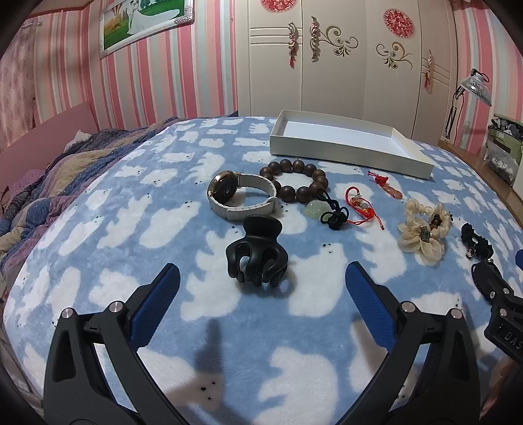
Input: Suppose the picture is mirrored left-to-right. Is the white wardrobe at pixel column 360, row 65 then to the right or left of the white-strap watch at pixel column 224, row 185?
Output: left
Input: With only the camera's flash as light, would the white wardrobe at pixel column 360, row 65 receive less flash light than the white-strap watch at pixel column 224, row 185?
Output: yes
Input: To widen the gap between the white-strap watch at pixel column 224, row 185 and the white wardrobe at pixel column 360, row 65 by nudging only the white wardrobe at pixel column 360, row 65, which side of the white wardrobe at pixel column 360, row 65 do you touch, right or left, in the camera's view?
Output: left
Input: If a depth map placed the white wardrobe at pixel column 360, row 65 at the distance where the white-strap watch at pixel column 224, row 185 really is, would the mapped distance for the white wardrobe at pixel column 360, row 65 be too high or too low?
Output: too low
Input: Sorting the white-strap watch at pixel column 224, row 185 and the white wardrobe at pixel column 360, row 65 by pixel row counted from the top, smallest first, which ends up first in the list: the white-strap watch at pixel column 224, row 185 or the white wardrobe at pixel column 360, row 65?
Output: the white wardrobe
